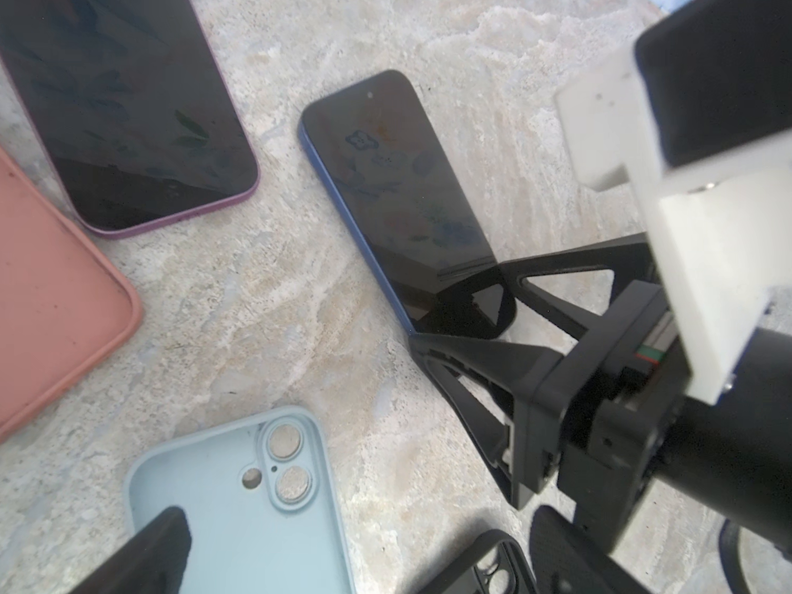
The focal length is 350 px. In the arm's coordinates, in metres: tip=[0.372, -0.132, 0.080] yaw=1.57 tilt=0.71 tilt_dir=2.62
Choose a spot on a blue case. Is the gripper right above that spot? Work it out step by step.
Blue case: pixel (234, 518)
Spot straight below the gripper: (294, 466)
Error right in the image ≈ -0.024 m
Error up in the image ≈ -0.017 m
Image right, in the arm's axes = (cos(yaw), sin(yaw)) = (cos(1.57), sin(1.57)) = (0.001, 1.000)
Image up, in the arm's axes = (-sin(yaw), cos(yaw)) = (-1.000, 0.001)
Move = error right × image right + error up × image up = -0.024 × (0.001, 1.000) + (-0.017) × (-1.000, 0.001) = (0.017, -0.024) m
Target = tip + move = (0.372, -0.132) + (0.017, -0.024) = (0.389, -0.156) m
Length of the move = √(0.017² + (-0.024)²) = 0.029 m
Lined up (within 0.02 m)? 0.029 ≥ 0.02, so no
